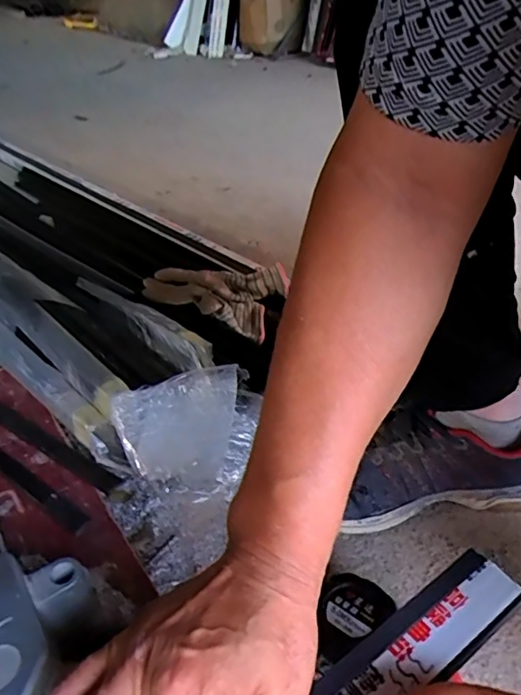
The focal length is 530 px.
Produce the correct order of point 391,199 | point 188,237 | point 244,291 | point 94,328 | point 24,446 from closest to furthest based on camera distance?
point 391,199 < point 24,446 < point 94,328 < point 244,291 < point 188,237

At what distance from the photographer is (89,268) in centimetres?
81.8

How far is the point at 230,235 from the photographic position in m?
1.06

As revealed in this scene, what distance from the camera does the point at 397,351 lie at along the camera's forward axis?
0.30 meters

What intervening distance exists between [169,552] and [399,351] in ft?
1.02

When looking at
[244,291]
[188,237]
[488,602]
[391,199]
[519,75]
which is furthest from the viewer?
[188,237]

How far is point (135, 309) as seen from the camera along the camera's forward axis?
61.3 centimetres

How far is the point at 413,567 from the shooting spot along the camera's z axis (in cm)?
47.7

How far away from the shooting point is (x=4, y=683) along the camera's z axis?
0.30m

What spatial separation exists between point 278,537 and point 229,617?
45mm

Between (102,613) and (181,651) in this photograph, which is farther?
(102,613)

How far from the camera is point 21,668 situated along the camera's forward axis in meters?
0.30

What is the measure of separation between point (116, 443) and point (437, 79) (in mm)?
447

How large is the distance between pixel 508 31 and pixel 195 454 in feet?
1.32

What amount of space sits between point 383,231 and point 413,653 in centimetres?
23.6

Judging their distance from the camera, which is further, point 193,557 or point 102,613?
point 193,557

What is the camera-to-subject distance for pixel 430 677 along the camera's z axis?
0.29 meters

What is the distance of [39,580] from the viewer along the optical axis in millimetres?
357

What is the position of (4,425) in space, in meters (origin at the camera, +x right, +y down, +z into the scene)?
(-0.269, 0.082, 0.561)

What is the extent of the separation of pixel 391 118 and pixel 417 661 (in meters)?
0.29

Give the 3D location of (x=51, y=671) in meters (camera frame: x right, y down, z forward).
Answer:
(-0.123, 0.192, 0.316)

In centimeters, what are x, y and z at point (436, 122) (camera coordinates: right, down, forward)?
(8.5, -10.8, 25.6)

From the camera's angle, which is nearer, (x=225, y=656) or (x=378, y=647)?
(x=225, y=656)
